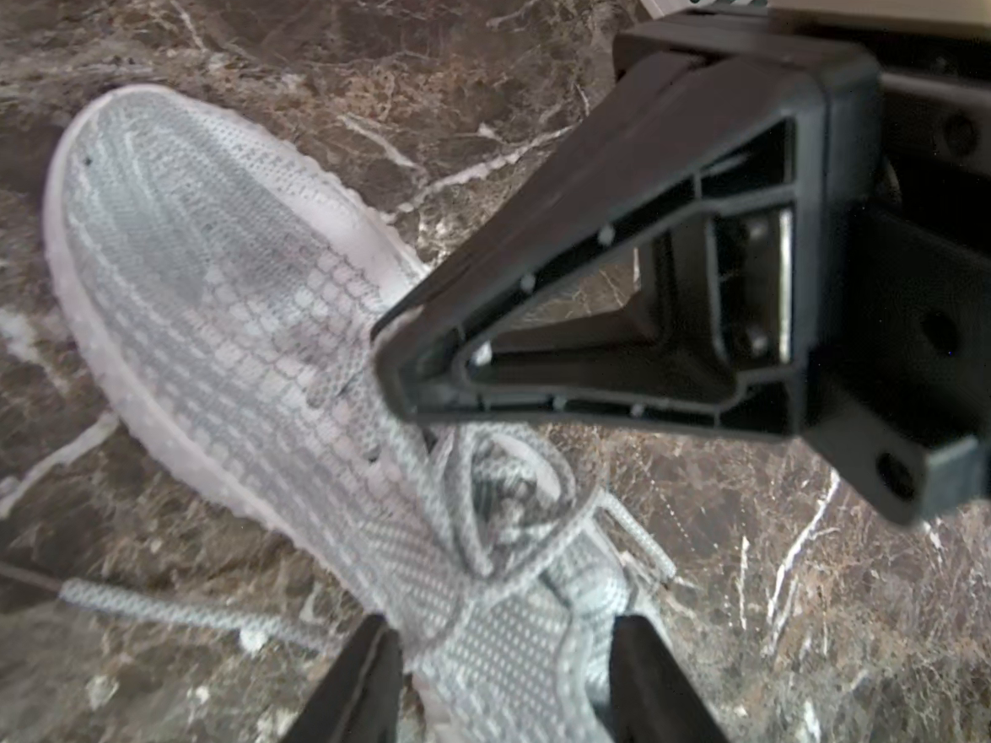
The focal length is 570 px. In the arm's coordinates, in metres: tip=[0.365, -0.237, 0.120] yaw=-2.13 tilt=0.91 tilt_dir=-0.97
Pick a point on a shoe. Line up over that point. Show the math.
Shoe: pixel (229, 270)
Spot straight below the gripper: (356, 594)
Error right in the picture ≈ -0.051 m
Error up in the picture ≈ 0.082 m
Picture right, in the arm's axes = (cos(yaw), sin(yaw)) = (cos(-2.13), sin(-2.13)) = (-0.531, -0.848)
Picture up, in the arm's axes = (-sin(yaw), cos(yaw)) = (0.848, -0.531)
Move = error right · picture right + error up · picture up = -0.051 · (-0.531, -0.848) + 0.082 · (0.848, -0.531) = (0.097, 0.000) m
Goal = tip + move = (0.365, -0.237) + (0.097, 0.000) = (0.462, -0.237) m
Length of the move = √(0.097² + 0.000²) = 0.097 m
Lined up before the move (within 0.02 m)? 0.097 ≥ 0.02, so no
